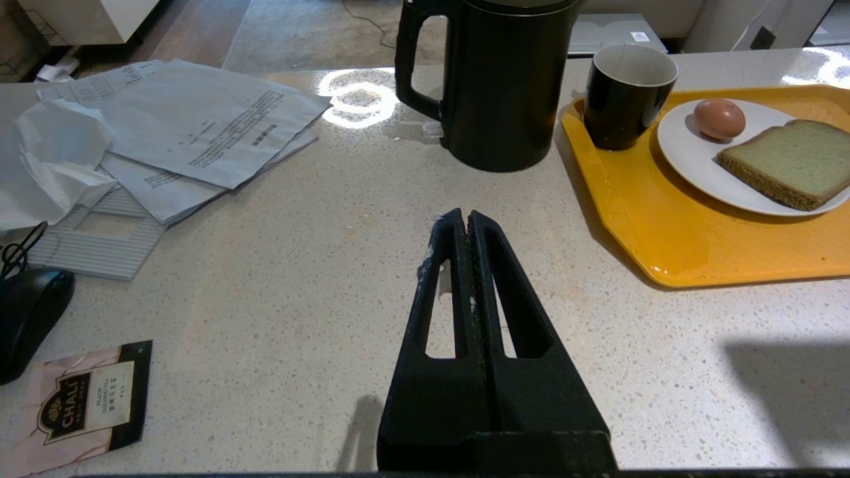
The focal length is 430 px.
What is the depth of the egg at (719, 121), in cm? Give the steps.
Actual size: about 4.9 cm
Edges: (719, 98), (719, 139)
Size in the image = 139 - 98 = 41 px
Depth = focal length * actual size / size in the image = 430 * 4.9 / 41 = 51.4 cm
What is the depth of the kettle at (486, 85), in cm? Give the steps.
Actual size: about 17.6 cm
Edges: (396, 85), (560, 85)
Size in the image = 560 - 396 = 164 px
Depth = focal length * actual size / size in the image = 430 * 17.6 / 164 = 46.1 cm
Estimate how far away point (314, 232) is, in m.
0.46
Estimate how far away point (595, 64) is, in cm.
46.6
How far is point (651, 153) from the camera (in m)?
0.52
